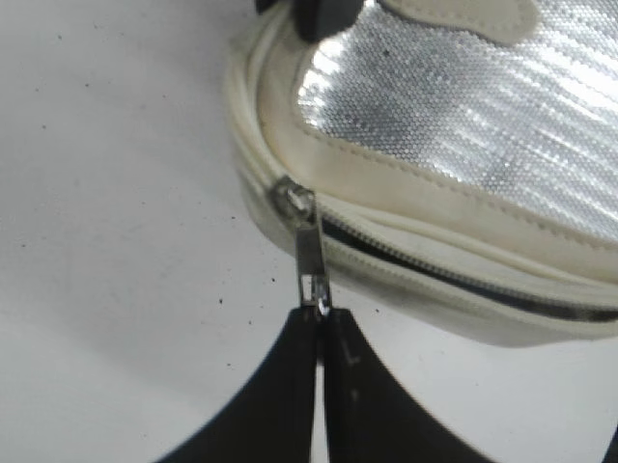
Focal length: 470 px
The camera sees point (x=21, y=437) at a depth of 23.1 cm.
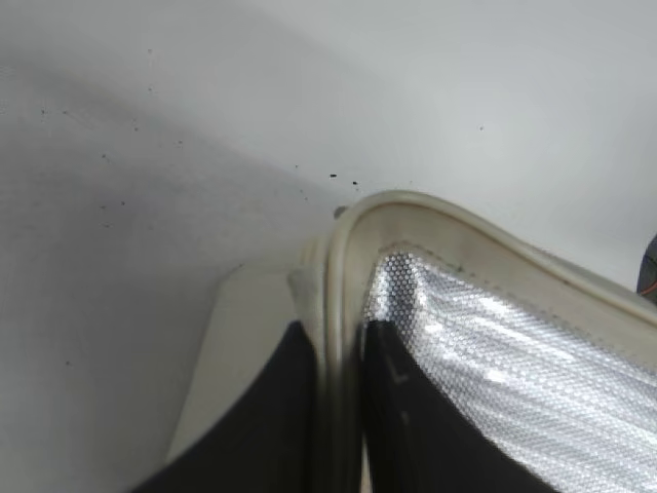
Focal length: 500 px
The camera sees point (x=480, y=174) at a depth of 27.2 cm.
